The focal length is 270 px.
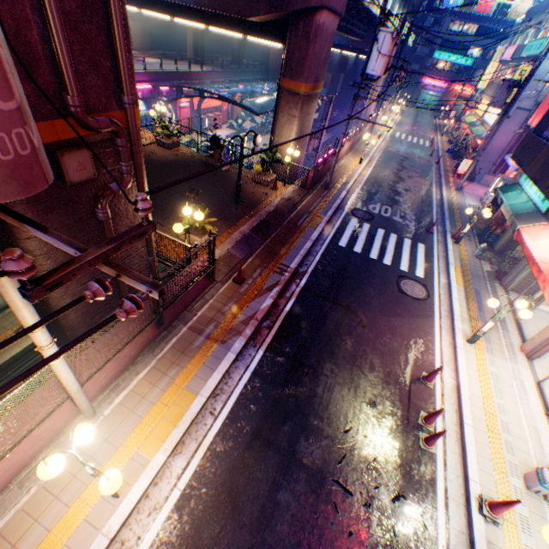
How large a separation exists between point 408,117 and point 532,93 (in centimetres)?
3245

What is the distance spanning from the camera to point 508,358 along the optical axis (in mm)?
9375

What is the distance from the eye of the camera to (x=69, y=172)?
4.97m

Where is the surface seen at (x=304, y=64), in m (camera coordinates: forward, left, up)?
(13.38, -1.44, 10.23)

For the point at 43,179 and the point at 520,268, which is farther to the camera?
the point at 520,268

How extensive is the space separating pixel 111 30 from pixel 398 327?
10.8m

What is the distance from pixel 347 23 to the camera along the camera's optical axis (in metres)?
28.1

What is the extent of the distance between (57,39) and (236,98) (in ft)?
159

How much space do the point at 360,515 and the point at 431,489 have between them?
6.15ft

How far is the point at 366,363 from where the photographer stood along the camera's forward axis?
8461mm

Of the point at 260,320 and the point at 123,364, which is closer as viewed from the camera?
the point at 123,364

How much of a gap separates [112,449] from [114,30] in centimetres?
775

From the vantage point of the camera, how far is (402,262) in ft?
43.0

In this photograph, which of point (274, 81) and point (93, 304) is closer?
point (93, 304)

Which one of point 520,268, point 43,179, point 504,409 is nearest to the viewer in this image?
point 43,179

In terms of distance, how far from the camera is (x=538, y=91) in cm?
1983

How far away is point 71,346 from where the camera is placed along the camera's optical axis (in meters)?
1.63

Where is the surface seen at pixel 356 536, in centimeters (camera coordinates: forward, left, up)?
(540, -161, -515)

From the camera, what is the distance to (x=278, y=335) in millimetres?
8633

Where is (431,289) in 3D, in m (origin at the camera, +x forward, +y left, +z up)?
(11.88, -6.81, -0.65)

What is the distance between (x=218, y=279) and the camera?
31.5 ft

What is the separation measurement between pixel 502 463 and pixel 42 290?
9752 millimetres

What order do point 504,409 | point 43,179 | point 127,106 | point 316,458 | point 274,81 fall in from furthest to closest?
1. point 274,81
2. point 504,409
3. point 316,458
4. point 127,106
5. point 43,179
